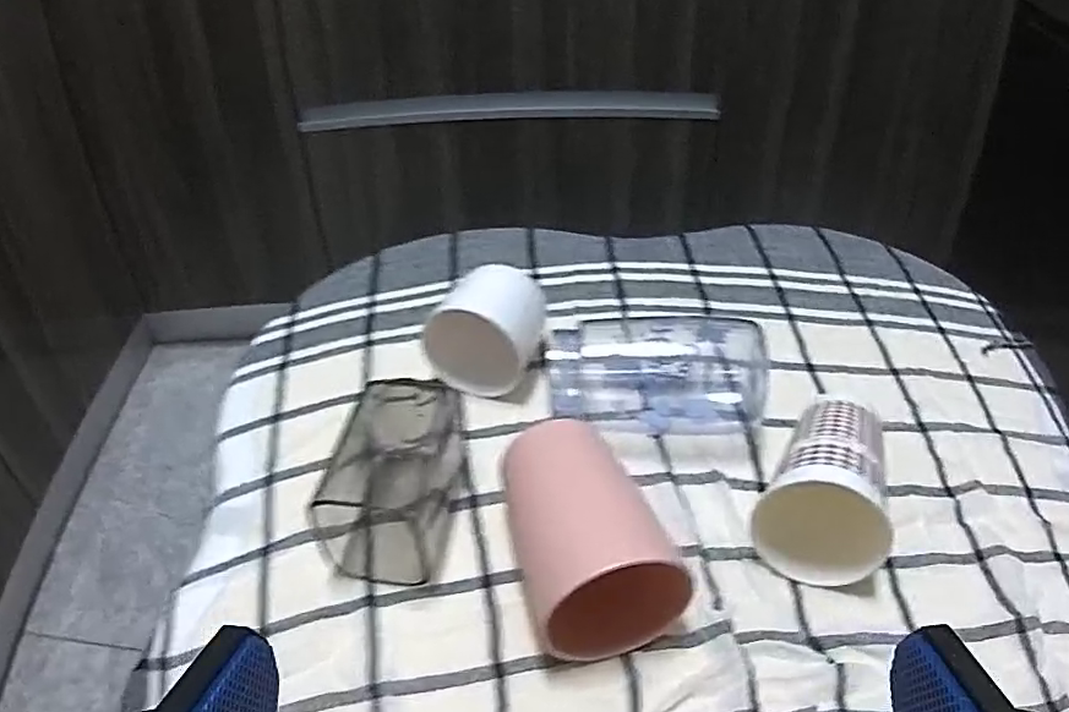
Which direction, left or right, must x grow across the image so that the paper cup at <821, 525> gets a larger x than the pink cup at <582, 508>?
right

If I'm facing the camera, should I look to my left or right of the pink cup at <582, 508> to find the paper cup at <821, 525>?
left

